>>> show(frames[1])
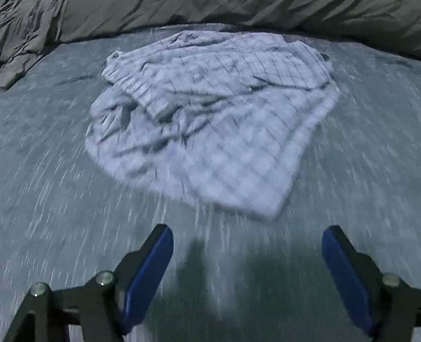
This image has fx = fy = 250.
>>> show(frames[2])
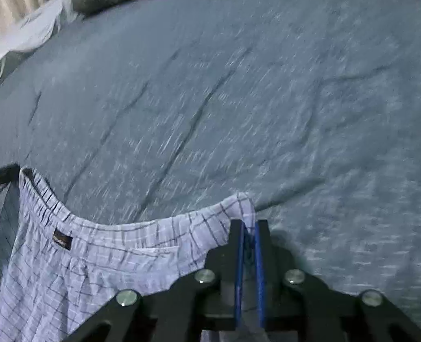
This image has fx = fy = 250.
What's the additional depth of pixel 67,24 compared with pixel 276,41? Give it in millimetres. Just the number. 566
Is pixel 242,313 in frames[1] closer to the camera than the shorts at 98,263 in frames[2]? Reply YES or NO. YES
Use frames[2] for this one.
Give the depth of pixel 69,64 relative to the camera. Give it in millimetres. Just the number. 498
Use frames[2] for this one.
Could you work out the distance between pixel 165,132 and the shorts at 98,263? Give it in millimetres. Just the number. 141
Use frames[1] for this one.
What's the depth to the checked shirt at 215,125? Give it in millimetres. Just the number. 216
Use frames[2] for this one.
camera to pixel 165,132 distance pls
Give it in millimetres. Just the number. 249
